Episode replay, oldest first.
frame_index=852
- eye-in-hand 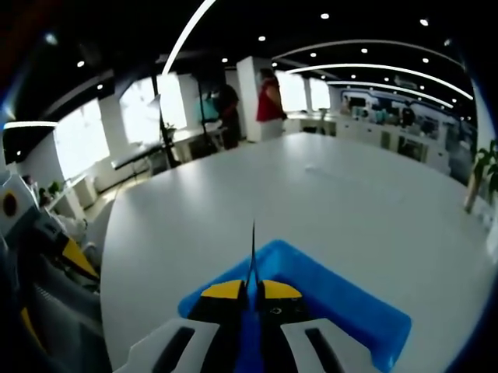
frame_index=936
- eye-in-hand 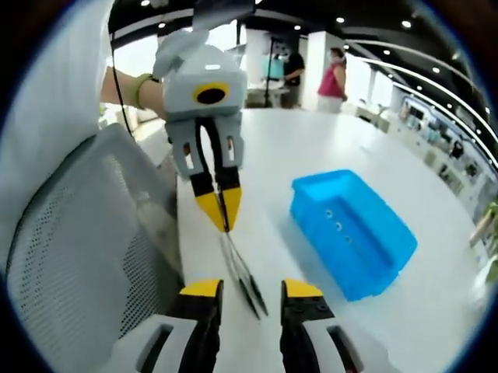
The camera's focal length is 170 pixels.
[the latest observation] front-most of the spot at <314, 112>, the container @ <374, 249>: The container @ <374, 249>
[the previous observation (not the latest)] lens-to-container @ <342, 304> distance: 112 mm
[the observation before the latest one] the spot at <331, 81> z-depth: 4485 mm
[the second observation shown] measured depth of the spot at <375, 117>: 1929 mm
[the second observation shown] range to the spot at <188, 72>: 85 mm
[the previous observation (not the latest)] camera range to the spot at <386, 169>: 423 mm
